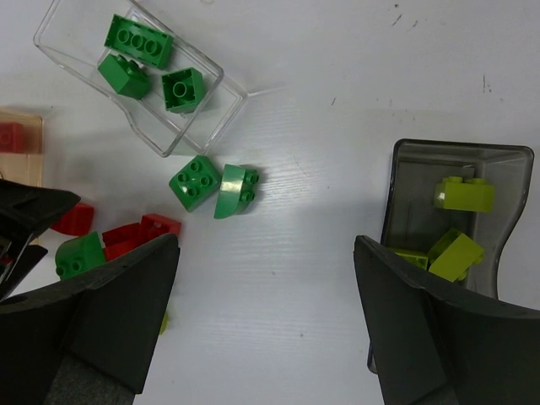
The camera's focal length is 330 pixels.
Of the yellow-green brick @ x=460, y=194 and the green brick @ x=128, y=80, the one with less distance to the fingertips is the yellow-green brick.
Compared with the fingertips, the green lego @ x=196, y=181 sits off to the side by 0.07 meters left.
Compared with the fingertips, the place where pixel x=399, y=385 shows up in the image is lower.
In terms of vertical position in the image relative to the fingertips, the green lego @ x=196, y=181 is further up.
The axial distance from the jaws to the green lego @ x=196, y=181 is 0.12 meters.
